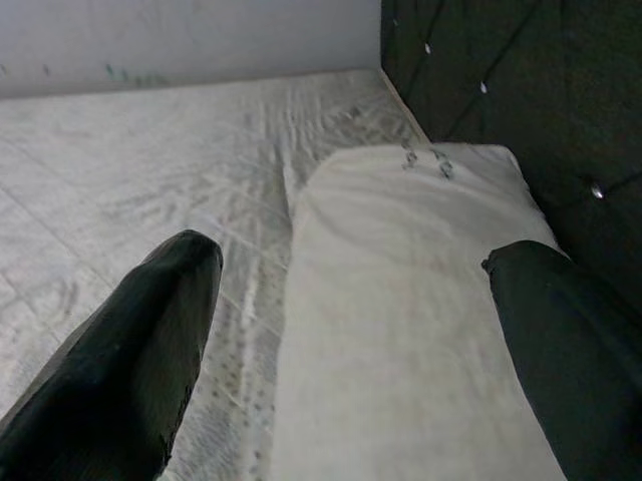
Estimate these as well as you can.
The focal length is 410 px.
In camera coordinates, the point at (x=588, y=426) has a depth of 0.068m.
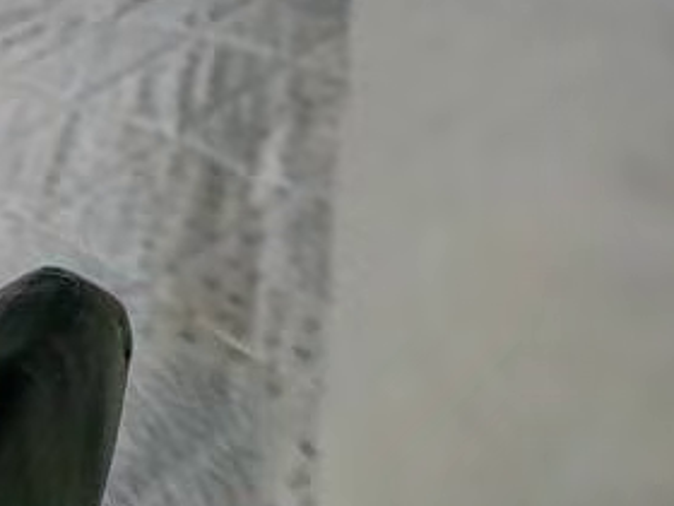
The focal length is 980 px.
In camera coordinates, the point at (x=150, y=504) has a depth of 0.369m.
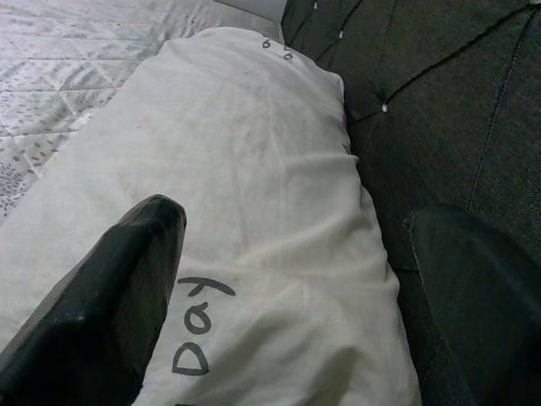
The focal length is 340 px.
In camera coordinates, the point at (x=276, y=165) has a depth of 0.304m.
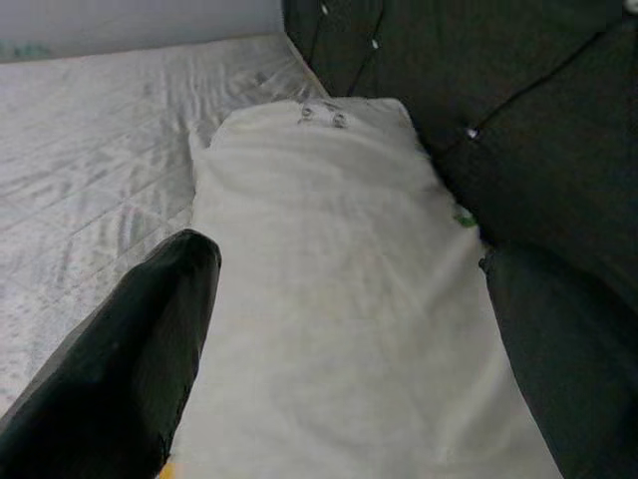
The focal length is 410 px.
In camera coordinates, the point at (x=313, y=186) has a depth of 0.428m.
